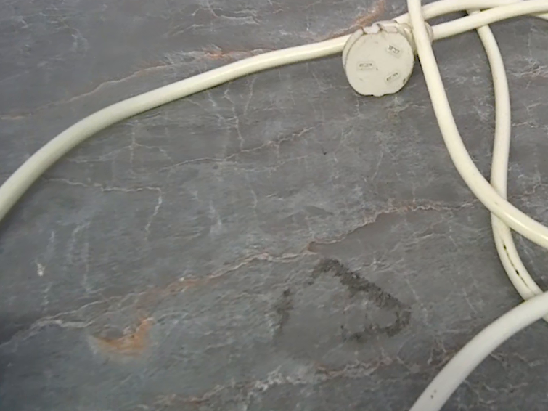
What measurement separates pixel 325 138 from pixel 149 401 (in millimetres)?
121

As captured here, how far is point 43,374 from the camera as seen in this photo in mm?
194

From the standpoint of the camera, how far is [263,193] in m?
0.223

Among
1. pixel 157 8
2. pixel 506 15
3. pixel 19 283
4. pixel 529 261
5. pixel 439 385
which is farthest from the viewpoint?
pixel 157 8

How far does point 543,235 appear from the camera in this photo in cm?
16.4

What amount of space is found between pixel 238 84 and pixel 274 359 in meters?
0.140

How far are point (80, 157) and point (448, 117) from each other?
16.4 cm

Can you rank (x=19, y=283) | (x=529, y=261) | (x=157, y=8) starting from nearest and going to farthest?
1. (x=529, y=261)
2. (x=19, y=283)
3. (x=157, y=8)

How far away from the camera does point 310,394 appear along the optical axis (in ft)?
0.558

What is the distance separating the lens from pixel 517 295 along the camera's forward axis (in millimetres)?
171

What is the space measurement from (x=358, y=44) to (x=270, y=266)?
0.103 meters

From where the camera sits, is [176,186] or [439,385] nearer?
[439,385]

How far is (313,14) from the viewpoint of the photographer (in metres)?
0.292

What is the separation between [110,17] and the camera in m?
0.316

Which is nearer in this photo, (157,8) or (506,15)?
(506,15)

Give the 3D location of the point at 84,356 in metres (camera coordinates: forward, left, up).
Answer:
(0.196, 0.059, -0.047)

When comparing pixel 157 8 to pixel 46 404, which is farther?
pixel 157 8

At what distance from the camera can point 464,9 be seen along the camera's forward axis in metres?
0.254

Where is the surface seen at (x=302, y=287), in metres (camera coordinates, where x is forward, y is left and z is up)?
(0.193, -0.013, -0.029)

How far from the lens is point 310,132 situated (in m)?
0.239

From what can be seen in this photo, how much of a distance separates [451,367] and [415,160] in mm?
96

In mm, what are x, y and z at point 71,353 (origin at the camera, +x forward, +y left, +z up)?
(197, 63, -46)

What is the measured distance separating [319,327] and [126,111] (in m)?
0.140
